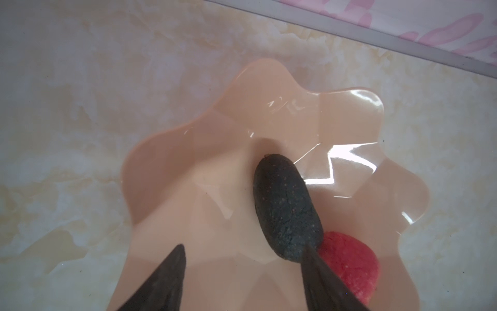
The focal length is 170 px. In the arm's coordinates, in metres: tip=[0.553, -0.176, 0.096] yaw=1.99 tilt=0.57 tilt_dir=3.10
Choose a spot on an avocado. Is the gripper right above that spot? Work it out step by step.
Avocado: pixel (287, 215)
Spot straight below the gripper: (220, 216)
Gap right in the image ≈ 0.047 m
Gap up in the image ≈ 0.007 m
Image right, in the arm's axes = (cos(yaw), sin(yaw)) = (cos(1.99), sin(1.99)) = (-0.407, 0.913)
Image up, in the arm's axes = (-sin(yaw), cos(yaw)) = (-0.913, -0.407)
Move = gap right × image right + gap up × image up = 0.047 × (-0.407, 0.913) + 0.007 × (-0.913, -0.407) = (-0.026, 0.040) m
Goal = tip + move = (0.553, -0.176) + (-0.026, 0.040) = (0.527, -0.136) m
Length of the move = √((-0.026)² + 0.040²) = 0.048 m
Lined up (within 0.02 m)? 0.048 ≥ 0.02, so no
